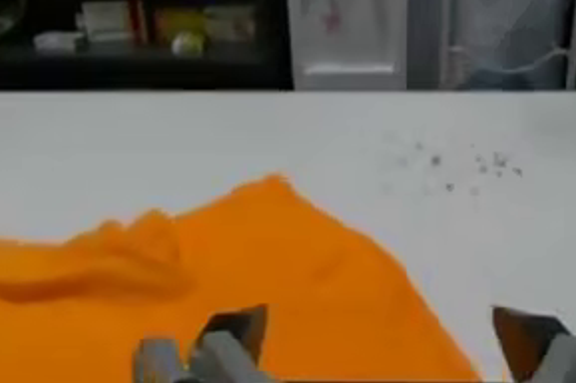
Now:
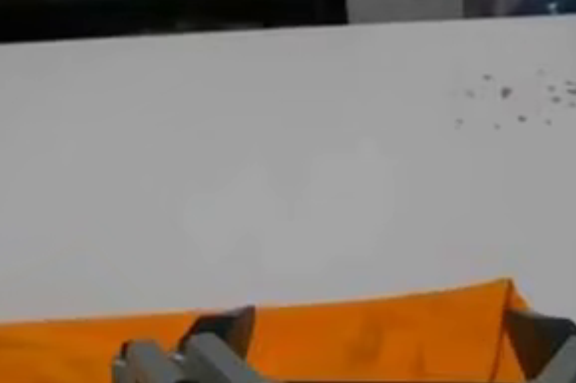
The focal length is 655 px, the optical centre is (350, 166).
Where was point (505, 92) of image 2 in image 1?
[435, 161]
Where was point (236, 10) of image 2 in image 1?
[182, 80]
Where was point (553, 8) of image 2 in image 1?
[488, 86]
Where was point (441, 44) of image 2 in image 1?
[377, 114]
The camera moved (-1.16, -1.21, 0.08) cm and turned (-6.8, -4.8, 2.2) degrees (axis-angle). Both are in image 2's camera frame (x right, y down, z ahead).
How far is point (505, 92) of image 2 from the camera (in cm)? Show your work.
Match in image 1: (435, 161)
Lens distortion: small
Without the rotation = (435, 161) rotated by (6.8, 4.8, -2.2) degrees = (491, 78)
Shift in x = 491 − 505 = -14 px
Pixels from centre = 491 − 350 = 141 px
Depth = (focal length × move right − pixels from centre × move ahead) ÷ shift = (655 × (-1.16) − 141 × 0.08) ÷ (-14) = (-759.8 − 11.28) ÷ (-14) = -771.08 ÷ (-14) = 55.1 cm
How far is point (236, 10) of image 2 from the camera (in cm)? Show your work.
Match in image 1: (182, 80)
Lens distortion: small
Without the rotation = (182, 80) rotated by (6.8, 4.8, -2.2) degrees = (232, 7)
Shift in x = 232 − 236 = -4 px, too small to triangulate
Depth ≈ 206.6 cm
